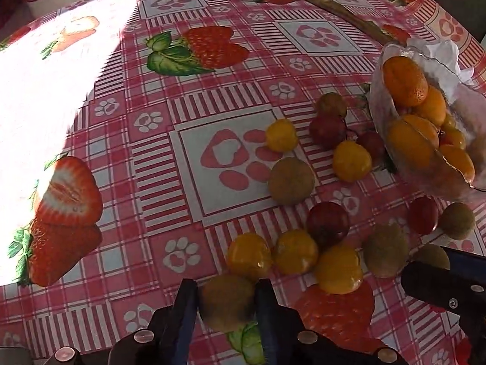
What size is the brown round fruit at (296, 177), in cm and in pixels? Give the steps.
True span ~ 2.5 cm
Edge pixels: (268, 189), (312, 171)
Span in pixels = sqrt((312 - 268)**2 + (189 - 171)**2) = 48 px
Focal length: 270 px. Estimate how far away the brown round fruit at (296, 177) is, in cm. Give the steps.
Distance from the camera = focal length * true span / span in pixels = 270 * 2.5 / 48 = 14.1 cm
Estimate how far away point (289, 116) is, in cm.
16.5
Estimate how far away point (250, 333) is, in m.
0.120
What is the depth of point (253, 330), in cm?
12.1
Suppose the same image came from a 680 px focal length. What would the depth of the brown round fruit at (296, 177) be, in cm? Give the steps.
Distance from the camera = focal length * true span / span in pixels = 680 * 2.5 / 48 = 35.4 cm
